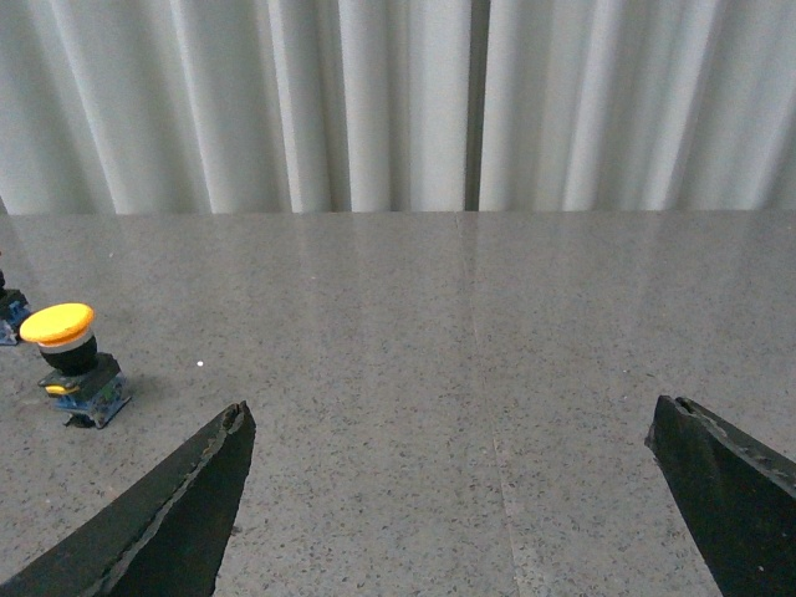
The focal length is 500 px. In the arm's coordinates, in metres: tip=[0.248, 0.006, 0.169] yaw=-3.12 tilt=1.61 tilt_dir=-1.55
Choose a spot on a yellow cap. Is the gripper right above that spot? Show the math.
Yellow cap: pixel (54, 326)
Going straight down, the gripper lands: below the image
Error right in the image: about -0.212 m
Error up in the image: about 0.169 m
Image right, in the arm's axes = (cos(yaw), sin(yaw)) = (cos(-3.12), sin(-3.12)) = (-1.000, -0.022)
Image up, in the arm's axes = (-sin(yaw), cos(yaw)) = (0.022, -1.000)
Move = error right * image right + error up * image up = -0.212 * (-1.000, -0.022) + 0.169 * (0.022, -1.000) = (0.216, -0.164) m
Goal = tip + move = (0.248, 0.006) + (0.216, -0.164) = (0.464, -0.158) m
Length of the move = sqrt(0.216^2 + (-0.164)^2) = 0.271 m
Lined up (within 0.02 m)? 0.271 >= 0.02, so no
